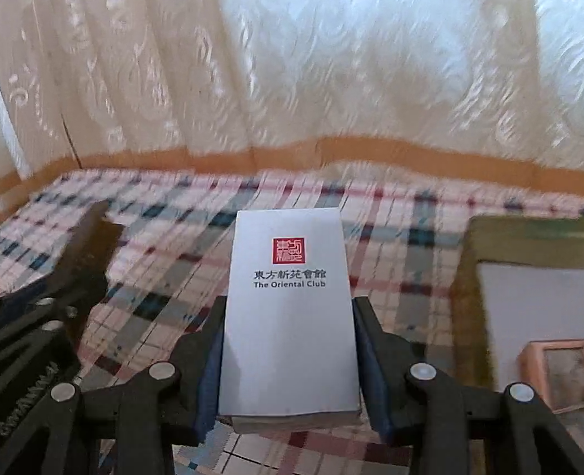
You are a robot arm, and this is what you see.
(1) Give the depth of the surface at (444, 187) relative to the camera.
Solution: About 295mm
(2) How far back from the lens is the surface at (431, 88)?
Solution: About 257mm
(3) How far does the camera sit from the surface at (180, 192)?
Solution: About 356mm
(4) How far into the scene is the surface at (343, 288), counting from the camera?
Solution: About 107mm
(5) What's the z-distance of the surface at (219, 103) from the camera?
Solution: About 320mm
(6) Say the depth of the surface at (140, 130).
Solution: About 383mm
